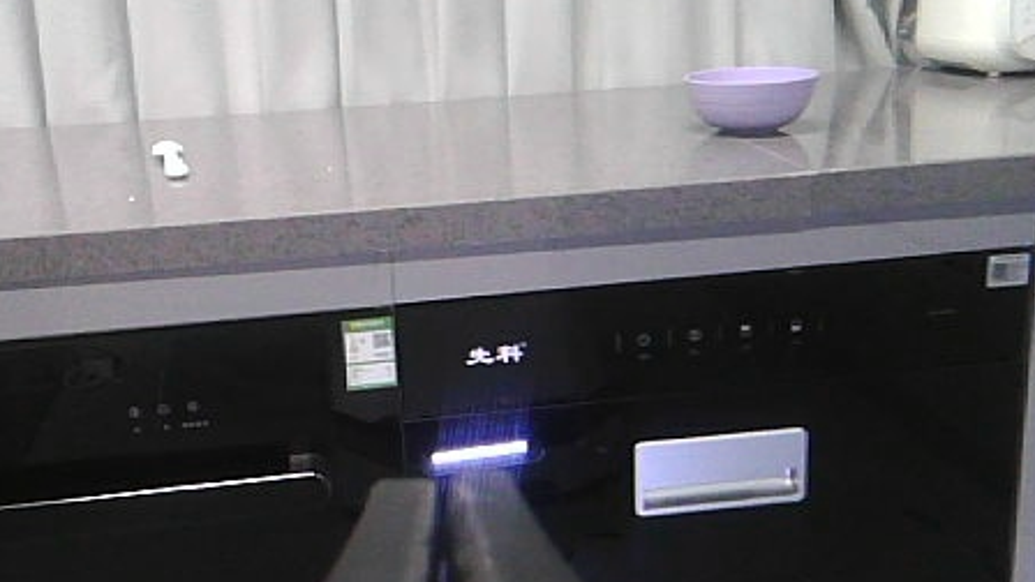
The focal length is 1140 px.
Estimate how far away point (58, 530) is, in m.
0.994
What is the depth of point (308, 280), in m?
0.976
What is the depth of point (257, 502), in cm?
100.0
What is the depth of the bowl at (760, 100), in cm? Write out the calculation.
Actual size ≈ 11.2 cm
Edge pixels: (691, 100), (807, 100)
Size in pixels = 807 - 691 = 116 px
Depth = focal length * actual size / size in pixels = 1140 * 11.2 / 116 = 110.1 cm
